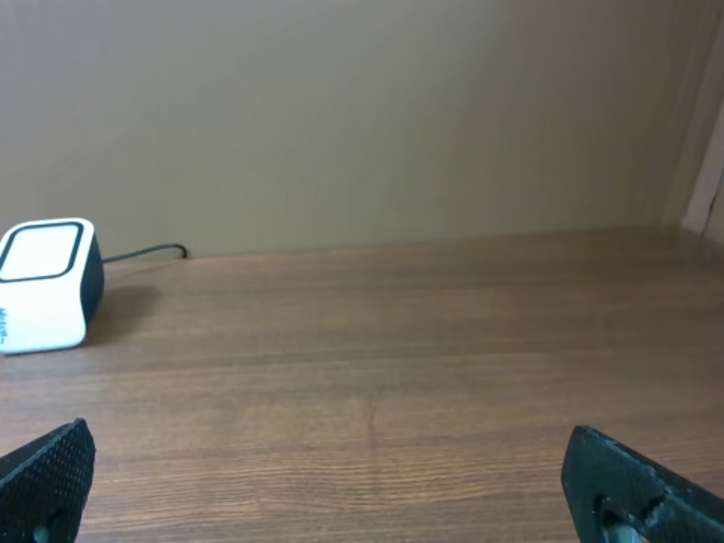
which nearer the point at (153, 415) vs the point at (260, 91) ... the point at (153, 415)
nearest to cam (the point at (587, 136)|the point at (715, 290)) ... the point at (715, 290)
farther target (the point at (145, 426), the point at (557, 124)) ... the point at (557, 124)
